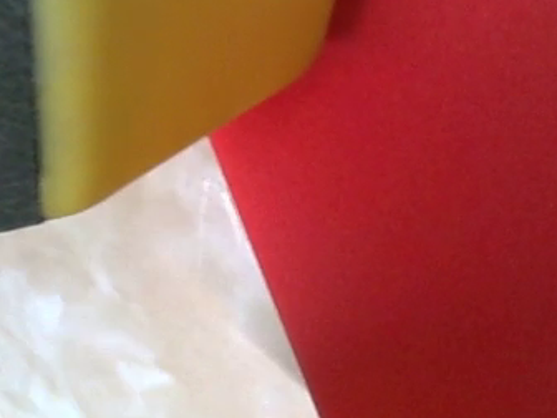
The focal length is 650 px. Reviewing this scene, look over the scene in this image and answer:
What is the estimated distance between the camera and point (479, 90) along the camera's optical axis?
78 mm

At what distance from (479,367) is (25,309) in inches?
3.97

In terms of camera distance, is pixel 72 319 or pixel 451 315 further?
pixel 72 319

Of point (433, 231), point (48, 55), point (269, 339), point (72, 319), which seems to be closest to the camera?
point (48, 55)

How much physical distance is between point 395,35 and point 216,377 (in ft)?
0.218

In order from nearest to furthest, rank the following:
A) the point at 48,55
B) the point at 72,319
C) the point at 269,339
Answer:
the point at 48,55 < the point at 269,339 < the point at 72,319

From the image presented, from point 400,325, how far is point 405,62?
3.5 cm

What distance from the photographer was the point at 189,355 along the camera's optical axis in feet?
0.386

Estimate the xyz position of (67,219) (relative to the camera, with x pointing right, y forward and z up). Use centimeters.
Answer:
(-4.2, 12.6, -0.2)

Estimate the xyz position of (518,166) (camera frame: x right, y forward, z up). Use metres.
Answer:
(0.027, 0.078, 0.005)

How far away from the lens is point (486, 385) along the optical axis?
8.8 centimetres

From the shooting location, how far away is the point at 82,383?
5.48 inches

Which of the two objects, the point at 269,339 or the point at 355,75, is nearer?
the point at 355,75

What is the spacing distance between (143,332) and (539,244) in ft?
0.243

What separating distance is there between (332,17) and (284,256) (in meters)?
0.035

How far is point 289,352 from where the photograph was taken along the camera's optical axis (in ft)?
0.343

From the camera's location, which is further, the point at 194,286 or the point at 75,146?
the point at 194,286

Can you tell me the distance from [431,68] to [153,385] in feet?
0.264

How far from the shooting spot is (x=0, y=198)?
0.204 feet

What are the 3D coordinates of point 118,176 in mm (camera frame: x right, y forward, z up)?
(-16, 65, 3)

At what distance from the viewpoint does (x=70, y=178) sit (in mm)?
62

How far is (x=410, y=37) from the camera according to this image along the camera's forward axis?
0.265ft

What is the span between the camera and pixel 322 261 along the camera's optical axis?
0.096m
